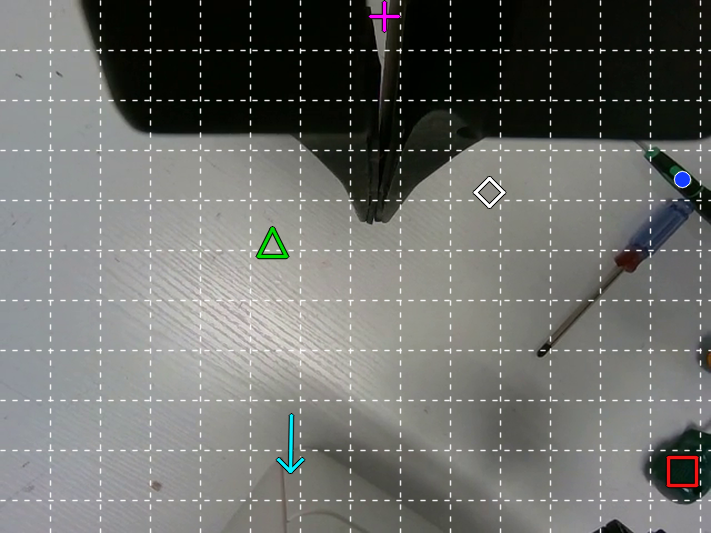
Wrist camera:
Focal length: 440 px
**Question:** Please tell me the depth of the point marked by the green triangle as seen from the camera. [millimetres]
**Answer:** 291

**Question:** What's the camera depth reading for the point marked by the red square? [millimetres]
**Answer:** 329

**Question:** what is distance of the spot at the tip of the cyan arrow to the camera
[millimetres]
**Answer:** 266

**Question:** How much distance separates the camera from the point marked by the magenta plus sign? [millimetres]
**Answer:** 82

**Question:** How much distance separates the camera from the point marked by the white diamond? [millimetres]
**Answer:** 322

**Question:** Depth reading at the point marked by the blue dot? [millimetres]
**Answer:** 342

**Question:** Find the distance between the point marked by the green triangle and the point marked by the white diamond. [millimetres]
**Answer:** 162

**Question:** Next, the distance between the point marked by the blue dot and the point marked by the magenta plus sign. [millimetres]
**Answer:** 364

